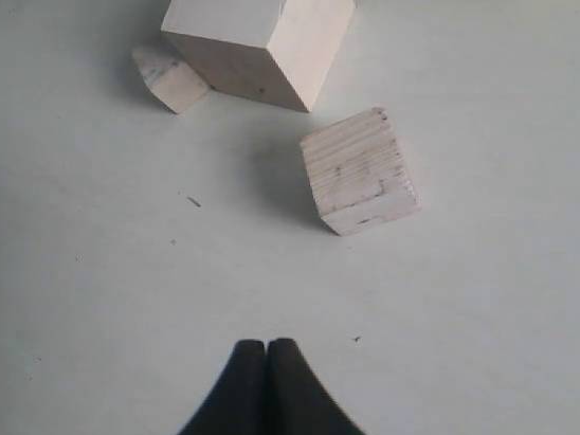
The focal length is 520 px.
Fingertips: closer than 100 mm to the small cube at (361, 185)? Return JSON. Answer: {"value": false}
